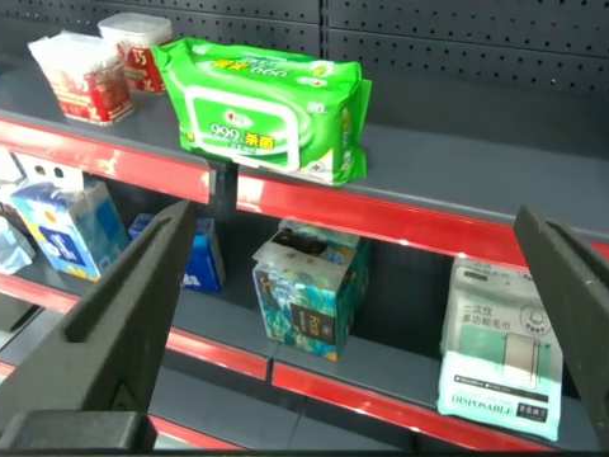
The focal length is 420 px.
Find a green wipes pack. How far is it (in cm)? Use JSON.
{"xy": [269, 105], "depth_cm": 36.2}
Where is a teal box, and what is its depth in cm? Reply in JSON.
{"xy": [71, 220], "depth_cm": 72.5}
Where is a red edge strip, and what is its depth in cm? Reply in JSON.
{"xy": [456, 430], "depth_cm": 64.0}
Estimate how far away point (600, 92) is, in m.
0.545
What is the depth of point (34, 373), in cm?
7.3
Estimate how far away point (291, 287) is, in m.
0.604
